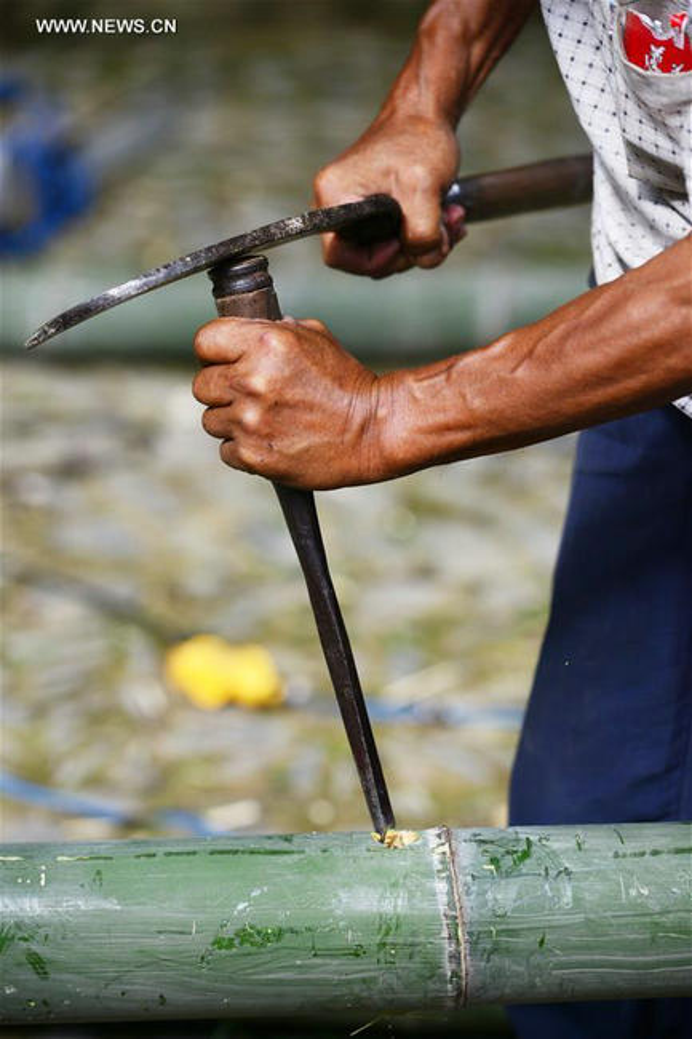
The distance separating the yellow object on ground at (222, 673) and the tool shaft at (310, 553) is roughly 109 centimeters.
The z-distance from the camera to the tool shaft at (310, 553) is 135 centimeters.
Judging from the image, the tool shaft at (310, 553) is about 37 centimeters long.
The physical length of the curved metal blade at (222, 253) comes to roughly 24 centimeters.
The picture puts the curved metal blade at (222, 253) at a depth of 127 centimeters.
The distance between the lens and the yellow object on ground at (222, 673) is 242 centimeters.
